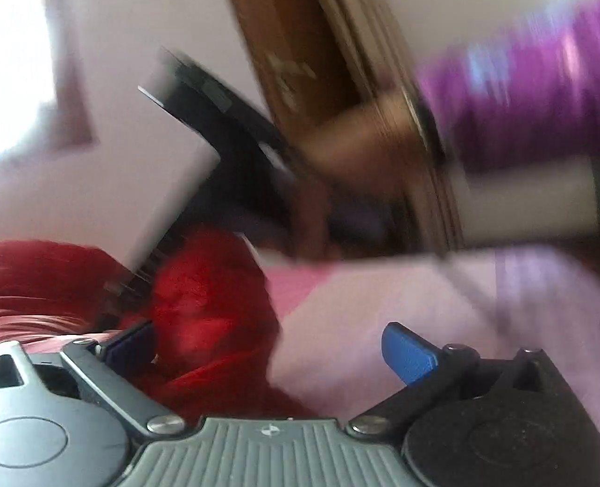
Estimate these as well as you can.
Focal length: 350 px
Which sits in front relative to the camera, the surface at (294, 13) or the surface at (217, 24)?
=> the surface at (217, 24)
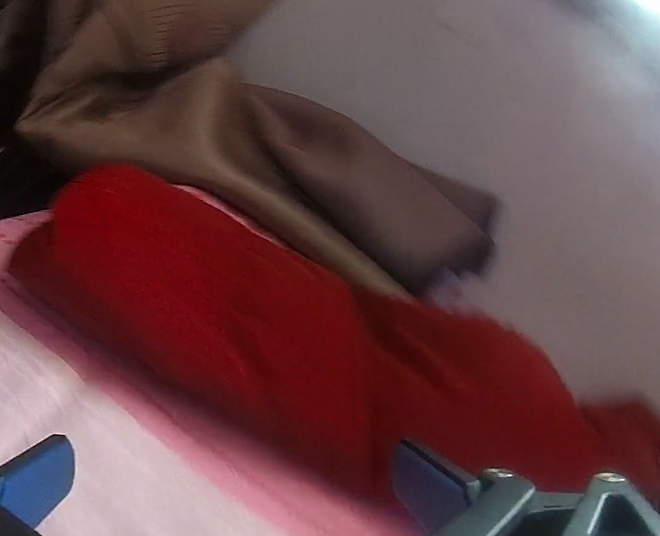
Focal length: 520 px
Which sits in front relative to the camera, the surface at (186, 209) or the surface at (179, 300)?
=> the surface at (179, 300)
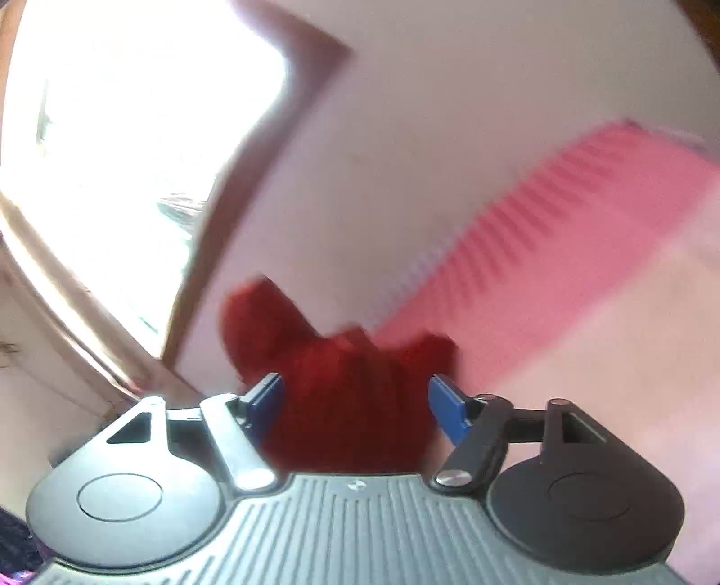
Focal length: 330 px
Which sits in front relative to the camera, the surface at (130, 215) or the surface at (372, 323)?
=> the surface at (372, 323)
